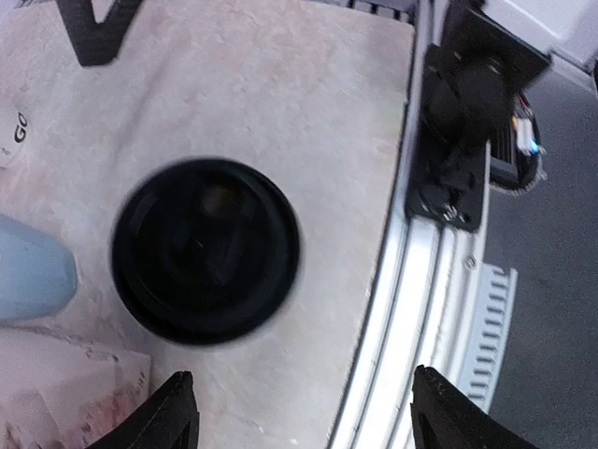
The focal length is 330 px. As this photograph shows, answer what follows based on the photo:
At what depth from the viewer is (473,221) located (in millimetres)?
253

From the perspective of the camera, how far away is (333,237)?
26.0 centimetres

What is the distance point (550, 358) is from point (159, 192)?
34.0 centimetres

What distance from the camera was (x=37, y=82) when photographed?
11.94 inches

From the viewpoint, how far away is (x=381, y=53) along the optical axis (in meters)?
0.306

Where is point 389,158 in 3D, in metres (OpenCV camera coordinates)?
(0.078, -0.058, 0.277)

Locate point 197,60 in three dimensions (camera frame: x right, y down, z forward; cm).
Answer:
(-10.6, -17.1, 30.2)

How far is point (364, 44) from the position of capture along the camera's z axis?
30.9 centimetres

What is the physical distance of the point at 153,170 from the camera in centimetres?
27.2

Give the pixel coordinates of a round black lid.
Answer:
(206,248)

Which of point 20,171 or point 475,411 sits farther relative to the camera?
point 20,171

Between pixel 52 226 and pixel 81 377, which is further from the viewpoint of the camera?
pixel 52 226

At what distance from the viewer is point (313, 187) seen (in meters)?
0.269

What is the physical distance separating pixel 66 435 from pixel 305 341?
0.582ft

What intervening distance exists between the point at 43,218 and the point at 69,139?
0.086m

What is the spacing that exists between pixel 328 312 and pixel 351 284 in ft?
0.092

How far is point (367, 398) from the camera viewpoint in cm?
22.9

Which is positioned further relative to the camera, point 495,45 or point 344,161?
point 344,161
